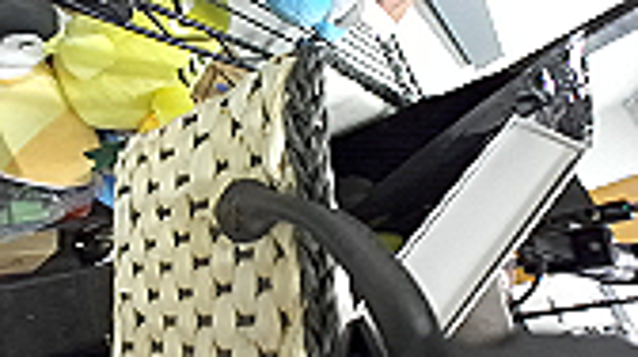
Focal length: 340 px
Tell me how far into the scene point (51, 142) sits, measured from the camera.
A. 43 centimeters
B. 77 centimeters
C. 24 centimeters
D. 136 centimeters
A. 43 centimeters
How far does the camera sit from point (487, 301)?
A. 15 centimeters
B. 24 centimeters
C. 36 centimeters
C. 36 centimeters
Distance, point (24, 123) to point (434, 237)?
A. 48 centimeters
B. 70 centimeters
A. 48 centimeters
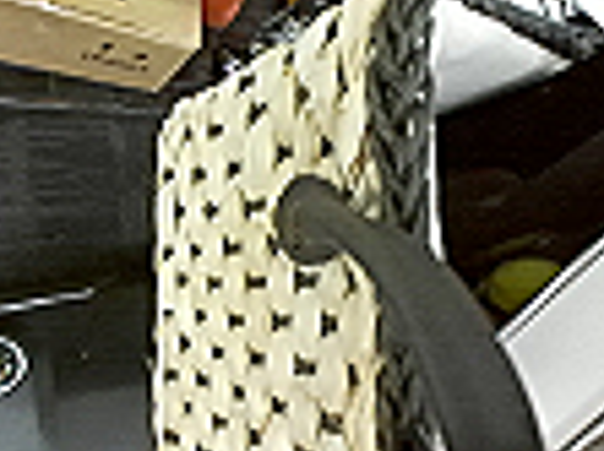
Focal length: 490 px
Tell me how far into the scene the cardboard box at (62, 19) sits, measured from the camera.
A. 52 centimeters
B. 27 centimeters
A. 52 centimeters
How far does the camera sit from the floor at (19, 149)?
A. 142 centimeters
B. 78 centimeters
B. 78 centimeters
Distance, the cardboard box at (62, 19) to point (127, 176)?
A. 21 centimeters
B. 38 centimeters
B. 38 centimeters
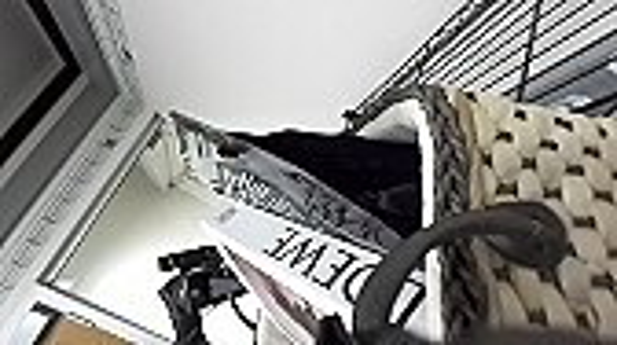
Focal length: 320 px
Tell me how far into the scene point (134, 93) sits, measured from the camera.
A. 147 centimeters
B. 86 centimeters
A. 147 centimeters
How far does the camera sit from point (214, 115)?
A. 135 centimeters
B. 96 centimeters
A. 135 centimeters
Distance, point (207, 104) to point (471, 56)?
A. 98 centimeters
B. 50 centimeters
A. 98 centimeters
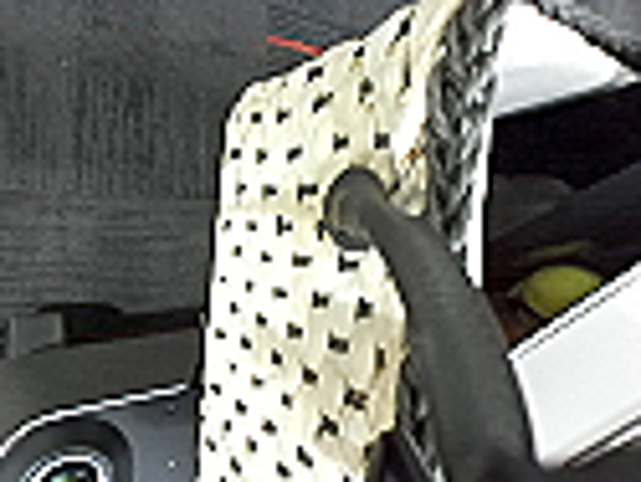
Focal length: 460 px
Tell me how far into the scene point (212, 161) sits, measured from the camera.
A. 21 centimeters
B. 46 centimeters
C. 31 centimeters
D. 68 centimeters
D. 68 centimeters
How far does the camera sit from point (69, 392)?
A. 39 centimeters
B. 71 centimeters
A. 39 centimeters
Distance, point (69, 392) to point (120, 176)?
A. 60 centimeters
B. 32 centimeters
B. 32 centimeters
